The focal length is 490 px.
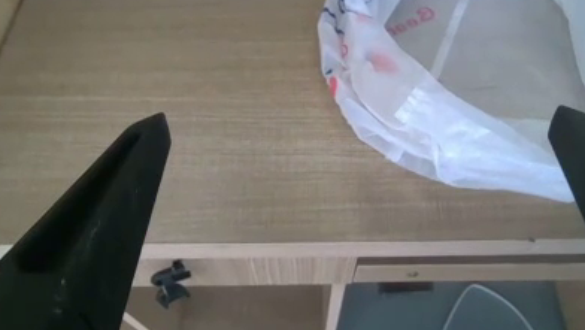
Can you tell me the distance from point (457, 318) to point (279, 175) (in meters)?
0.768

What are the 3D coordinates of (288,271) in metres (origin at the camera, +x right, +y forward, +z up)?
(-0.002, 0.440, -0.095)

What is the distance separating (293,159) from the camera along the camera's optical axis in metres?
0.374

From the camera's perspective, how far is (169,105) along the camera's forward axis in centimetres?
40.0

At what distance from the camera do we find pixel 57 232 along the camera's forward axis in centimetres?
9.1

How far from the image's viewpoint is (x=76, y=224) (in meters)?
0.094

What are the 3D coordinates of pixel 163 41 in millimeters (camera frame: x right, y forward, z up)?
(-113, 435, 110)

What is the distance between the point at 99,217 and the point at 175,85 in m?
0.332

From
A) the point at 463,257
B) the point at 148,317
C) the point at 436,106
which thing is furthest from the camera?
the point at 148,317

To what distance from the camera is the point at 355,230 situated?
13.59 inches

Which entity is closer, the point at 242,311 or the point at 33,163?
the point at 33,163

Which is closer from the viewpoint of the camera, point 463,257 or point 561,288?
point 463,257

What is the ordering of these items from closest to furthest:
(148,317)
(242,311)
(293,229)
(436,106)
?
1. (436,106)
2. (293,229)
3. (148,317)
4. (242,311)

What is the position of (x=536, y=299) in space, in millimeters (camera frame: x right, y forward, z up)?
(512, 999, -281)

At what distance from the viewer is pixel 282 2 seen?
1.510ft

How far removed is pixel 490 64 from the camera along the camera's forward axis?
1.378 feet

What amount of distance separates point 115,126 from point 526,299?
929 millimetres

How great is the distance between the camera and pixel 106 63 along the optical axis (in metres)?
0.423

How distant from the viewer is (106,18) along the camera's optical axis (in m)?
0.450

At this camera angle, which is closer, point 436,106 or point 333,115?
point 436,106

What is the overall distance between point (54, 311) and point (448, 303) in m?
1.025

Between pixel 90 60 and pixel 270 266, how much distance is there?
0.238 meters

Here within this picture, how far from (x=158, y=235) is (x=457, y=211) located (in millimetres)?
214
